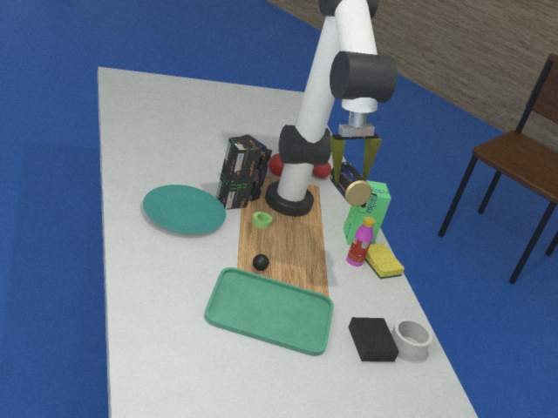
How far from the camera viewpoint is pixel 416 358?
1.756 m

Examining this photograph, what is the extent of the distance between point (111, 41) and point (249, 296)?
294.4 centimetres

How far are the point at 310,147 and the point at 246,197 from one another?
230mm

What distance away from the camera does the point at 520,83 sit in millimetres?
4453

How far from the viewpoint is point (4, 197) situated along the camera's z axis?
2923 millimetres

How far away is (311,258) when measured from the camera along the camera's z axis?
1.996 metres

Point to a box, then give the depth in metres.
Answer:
[238, 171], 2.025 metres

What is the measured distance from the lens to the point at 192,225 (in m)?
1.986

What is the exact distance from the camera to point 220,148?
236.0 centimetres

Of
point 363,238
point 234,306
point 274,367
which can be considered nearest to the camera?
point 274,367

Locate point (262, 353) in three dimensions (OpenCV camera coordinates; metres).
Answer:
(-0.036, 0.320, 1.663)

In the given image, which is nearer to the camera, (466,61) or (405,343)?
(405,343)

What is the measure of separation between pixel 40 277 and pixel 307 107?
1.205 meters

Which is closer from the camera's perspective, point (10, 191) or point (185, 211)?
point (185, 211)

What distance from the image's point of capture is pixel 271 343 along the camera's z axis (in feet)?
5.552

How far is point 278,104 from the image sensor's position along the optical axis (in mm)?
2723

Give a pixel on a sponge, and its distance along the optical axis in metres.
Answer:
(383, 261), 2.012 metres

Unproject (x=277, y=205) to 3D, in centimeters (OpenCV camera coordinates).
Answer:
(-0.4, -0.9, 212.4)

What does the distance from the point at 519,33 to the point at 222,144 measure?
266.5 cm
